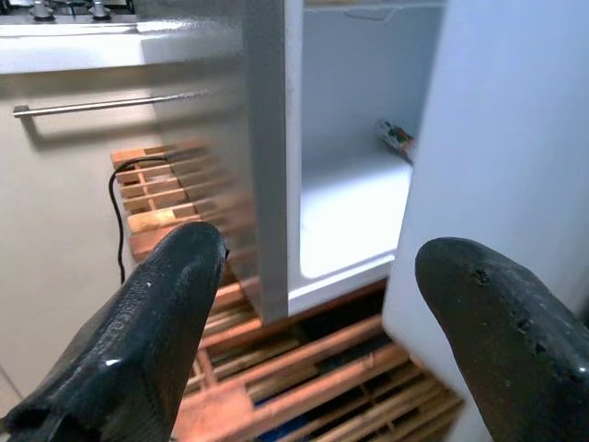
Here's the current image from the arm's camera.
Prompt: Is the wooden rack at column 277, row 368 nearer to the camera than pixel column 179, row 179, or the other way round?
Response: The wooden rack at column 277, row 368

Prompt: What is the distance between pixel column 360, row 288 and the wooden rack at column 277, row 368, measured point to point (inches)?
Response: 4.8 in

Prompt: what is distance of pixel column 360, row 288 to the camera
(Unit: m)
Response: 0.357 m

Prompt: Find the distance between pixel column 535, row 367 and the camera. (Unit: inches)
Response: 2.4 in

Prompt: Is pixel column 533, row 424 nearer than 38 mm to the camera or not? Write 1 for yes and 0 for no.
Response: 0

